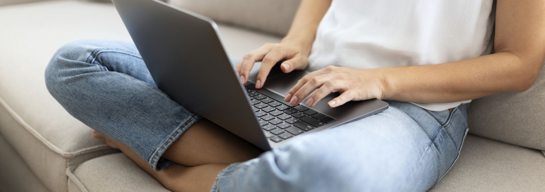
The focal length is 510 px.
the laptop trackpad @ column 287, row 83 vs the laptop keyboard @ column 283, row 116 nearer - the laptop keyboard
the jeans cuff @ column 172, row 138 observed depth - 91.8 centimetres
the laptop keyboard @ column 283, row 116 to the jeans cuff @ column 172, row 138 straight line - 20.3 centimetres
